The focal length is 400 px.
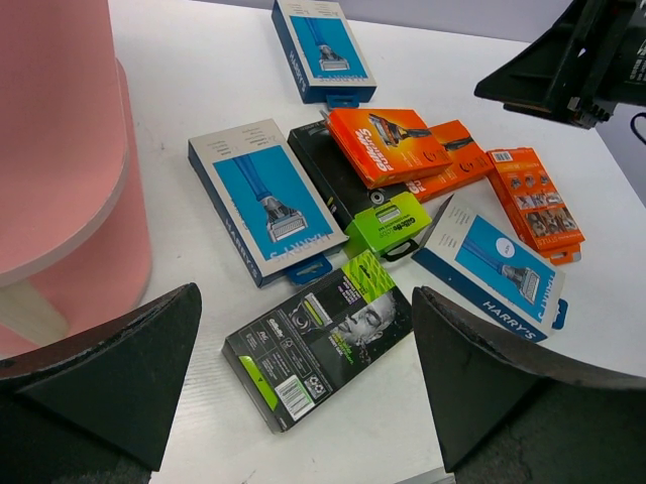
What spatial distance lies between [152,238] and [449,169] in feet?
1.340

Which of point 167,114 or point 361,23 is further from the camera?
point 361,23

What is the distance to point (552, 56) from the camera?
325 mm

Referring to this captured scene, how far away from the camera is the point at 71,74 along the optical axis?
0.854ft

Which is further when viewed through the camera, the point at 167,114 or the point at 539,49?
the point at 167,114

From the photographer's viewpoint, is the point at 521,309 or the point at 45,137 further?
the point at 521,309

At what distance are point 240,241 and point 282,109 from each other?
0.768 ft

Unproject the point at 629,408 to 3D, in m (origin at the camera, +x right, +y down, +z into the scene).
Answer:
(0.036, 0.019, 0.046)

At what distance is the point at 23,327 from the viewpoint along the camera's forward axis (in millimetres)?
279

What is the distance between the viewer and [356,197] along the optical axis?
465mm

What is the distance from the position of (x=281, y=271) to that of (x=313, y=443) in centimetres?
17.4

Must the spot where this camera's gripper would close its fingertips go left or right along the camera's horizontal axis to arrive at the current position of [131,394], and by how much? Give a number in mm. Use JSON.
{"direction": "left", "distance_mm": 40}

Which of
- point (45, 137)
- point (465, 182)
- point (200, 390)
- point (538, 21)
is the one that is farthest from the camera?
point (538, 21)

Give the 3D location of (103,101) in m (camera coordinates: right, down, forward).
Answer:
(-0.143, -0.096, 0.259)

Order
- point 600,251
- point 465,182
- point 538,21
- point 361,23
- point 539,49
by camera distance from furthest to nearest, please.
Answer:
point 538,21
point 361,23
point 600,251
point 465,182
point 539,49

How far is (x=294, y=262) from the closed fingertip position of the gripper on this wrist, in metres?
0.278

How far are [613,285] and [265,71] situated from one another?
623mm

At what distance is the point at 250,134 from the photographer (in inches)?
19.08

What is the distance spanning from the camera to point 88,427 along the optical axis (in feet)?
0.252

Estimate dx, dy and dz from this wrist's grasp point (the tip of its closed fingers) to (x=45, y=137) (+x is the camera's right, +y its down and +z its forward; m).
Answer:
(-0.161, -0.083, 0.087)

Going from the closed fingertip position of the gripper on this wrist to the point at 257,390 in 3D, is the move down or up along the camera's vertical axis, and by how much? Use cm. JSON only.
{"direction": "down", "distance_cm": 10.8}

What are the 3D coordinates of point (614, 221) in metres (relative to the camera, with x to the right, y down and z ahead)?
(0.505, -0.043, 0.676)

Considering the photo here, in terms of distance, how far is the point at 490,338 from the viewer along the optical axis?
93 mm

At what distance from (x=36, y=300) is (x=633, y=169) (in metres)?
0.983

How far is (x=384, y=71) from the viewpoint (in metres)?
0.669

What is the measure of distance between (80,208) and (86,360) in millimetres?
178

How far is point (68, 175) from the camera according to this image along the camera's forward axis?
0.755ft
